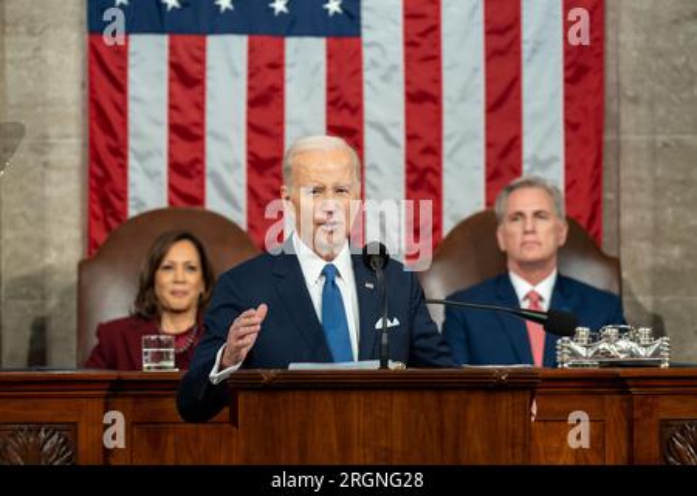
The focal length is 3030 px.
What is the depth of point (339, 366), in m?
7.141
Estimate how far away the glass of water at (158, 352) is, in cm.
1006.2
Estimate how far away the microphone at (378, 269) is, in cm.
765.2
